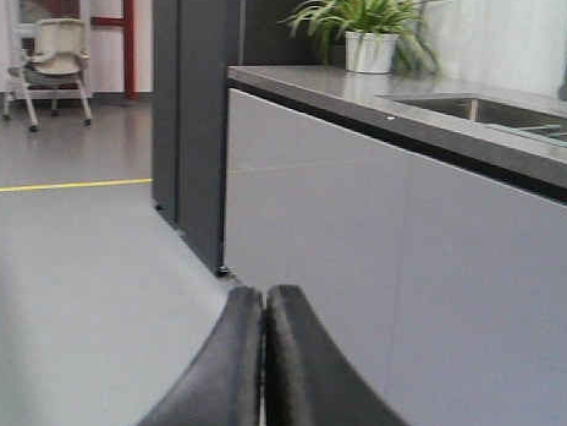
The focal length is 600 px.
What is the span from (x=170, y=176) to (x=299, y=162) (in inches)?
46.86

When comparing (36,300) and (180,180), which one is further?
(180,180)

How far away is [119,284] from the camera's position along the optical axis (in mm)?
2162

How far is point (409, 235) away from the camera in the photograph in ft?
4.230

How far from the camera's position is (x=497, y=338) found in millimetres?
1117

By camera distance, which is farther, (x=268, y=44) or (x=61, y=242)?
(x=61, y=242)

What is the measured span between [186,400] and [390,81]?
1.836 metres

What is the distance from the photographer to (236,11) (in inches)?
79.16

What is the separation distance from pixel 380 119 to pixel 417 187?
184 millimetres

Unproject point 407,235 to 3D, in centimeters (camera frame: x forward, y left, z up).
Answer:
(129.7, -25.7, -4.6)

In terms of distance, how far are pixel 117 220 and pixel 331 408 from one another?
2.807m

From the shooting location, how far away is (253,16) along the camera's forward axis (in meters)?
2.042

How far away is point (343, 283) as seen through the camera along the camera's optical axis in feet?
5.013

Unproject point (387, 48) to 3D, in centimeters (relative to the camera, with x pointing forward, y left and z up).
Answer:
(195.3, -33.6, 53.1)

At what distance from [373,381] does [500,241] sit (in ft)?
1.758

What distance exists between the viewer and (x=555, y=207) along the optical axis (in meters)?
0.985

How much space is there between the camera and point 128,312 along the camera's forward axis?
6.515 feet

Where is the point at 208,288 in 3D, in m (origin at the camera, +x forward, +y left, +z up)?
(2.197, 0.274, -0.273)

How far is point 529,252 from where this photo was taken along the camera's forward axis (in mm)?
1035

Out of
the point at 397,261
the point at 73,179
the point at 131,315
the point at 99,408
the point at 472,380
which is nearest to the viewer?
the point at 472,380

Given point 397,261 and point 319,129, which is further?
point 319,129

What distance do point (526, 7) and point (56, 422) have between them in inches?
65.16

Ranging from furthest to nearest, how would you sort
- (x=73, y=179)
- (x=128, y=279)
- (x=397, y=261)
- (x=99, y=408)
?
1. (x=73, y=179)
2. (x=128, y=279)
3. (x=99, y=408)
4. (x=397, y=261)
